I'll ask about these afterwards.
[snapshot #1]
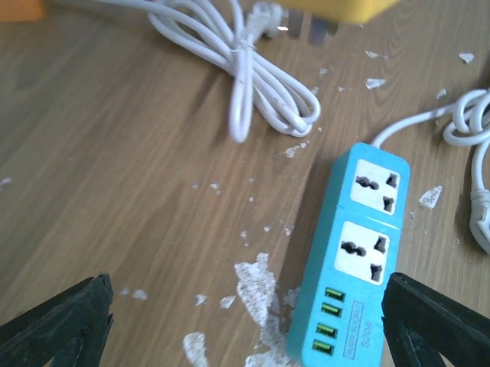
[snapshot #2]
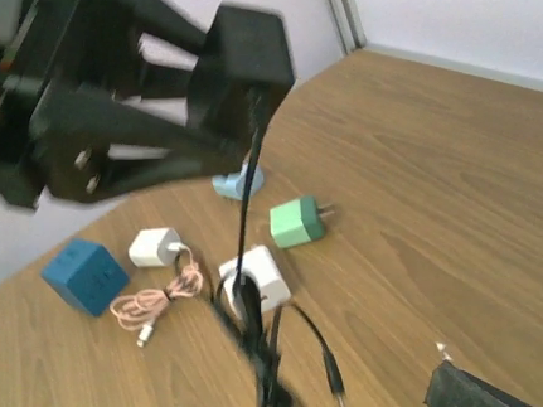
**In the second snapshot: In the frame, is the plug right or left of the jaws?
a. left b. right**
a.

